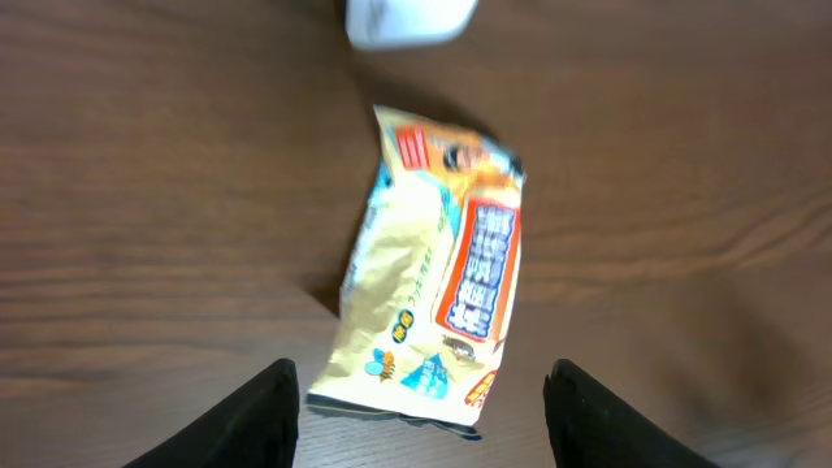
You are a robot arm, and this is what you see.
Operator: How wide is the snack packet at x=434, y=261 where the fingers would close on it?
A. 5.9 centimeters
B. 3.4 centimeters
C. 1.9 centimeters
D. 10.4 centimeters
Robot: D
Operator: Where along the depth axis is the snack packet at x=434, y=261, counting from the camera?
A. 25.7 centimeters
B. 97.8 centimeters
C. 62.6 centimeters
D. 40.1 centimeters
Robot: A
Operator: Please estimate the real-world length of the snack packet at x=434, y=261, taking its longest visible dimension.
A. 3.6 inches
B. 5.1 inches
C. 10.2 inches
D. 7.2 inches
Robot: D
